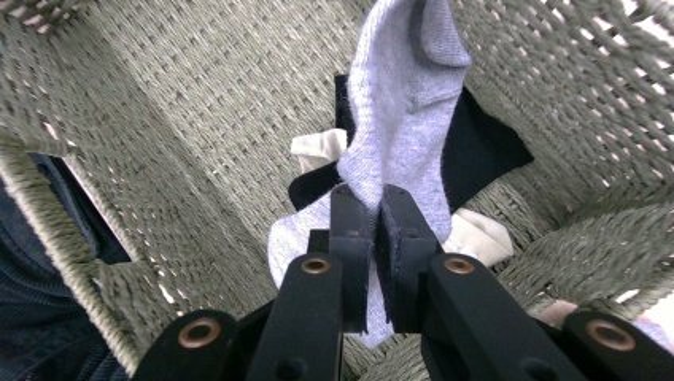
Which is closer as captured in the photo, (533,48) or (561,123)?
(533,48)

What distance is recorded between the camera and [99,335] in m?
0.312

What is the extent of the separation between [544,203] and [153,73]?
12.32 inches

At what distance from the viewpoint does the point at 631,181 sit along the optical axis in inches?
7.75

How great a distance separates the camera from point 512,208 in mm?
240

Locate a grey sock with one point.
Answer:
(398, 119)

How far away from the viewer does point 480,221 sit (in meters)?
0.231

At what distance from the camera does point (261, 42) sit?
0.270m

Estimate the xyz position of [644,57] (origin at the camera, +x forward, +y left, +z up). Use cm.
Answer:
(14.5, -13.0, 5.6)

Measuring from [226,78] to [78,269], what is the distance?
0.173m

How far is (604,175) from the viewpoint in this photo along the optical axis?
215 millimetres

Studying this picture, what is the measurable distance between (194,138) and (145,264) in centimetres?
11.1

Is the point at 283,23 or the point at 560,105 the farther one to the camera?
the point at 283,23

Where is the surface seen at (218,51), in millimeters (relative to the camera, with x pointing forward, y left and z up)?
(274, 94, 110)

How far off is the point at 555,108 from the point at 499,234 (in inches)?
3.41

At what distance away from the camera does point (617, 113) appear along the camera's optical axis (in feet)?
0.577

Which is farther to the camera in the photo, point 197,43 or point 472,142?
point 197,43

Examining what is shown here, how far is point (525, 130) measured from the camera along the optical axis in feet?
0.795
